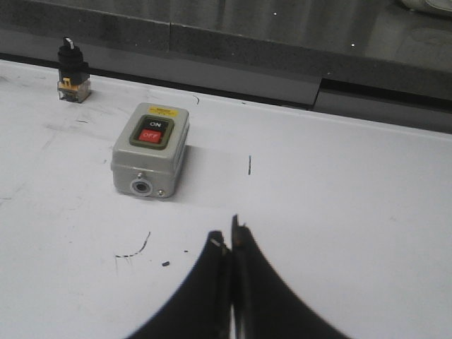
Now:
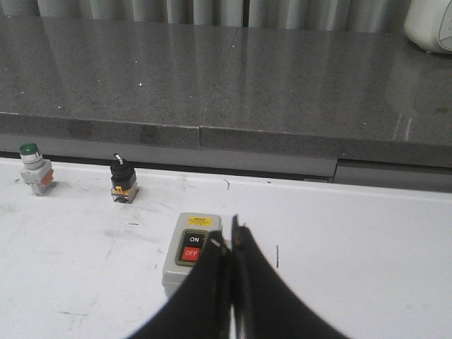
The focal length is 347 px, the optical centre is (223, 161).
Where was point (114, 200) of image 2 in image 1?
[61, 98]
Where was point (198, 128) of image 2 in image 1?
[169, 24]
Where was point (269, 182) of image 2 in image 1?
[244, 103]
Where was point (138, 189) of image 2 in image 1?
[90, 92]
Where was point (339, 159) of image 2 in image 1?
[322, 82]
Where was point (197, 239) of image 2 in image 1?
[159, 124]
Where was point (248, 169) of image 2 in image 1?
[221, 88]
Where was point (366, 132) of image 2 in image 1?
[354, 51]
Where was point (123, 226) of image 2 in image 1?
[69, 122]
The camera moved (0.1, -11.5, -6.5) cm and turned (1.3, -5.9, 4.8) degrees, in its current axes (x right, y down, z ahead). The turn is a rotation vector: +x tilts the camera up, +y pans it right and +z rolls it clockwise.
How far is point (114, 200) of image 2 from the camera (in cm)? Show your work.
Same point in image 1: (61, 98)
Lens distortion: small
With the camera's turn undone = (61, 98) rotated by (-1.3, 5.9, -4.8) degrees = (99, 120)
Disparity in y = 120 − 200 = -80 px
Pixels from centre = 120 − 161 = -41 px
Depth = (focal length × move down − pixels from centre × move ahead) / disparity = (347 × (-11.5) − (-41) × (-6.5)) / (-80) = (-3990.5 − 266.5) / (-80) = -4257 / (-80) = 53.2 cm
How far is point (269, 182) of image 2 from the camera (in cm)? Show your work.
Same point in image 1: (244, 103)
Lens distortion: small
With the camera's turn undone = (244, 103) rotated by (-1.3, 5.9, -4.8) degrees = (275, 107)
Disparity in y = 107 − 182 = -75 px
Pixels from centre = 107 − 161 = -54 px
Depth = (focal length × move down − pixels from centre × move ahead) / disparity = (347 × (-11.5) − (-54) × (-6.5)) / (-75) = (-3990.5 − 351) / (-75) = -4341.5 / (-75) = 57.9 cm
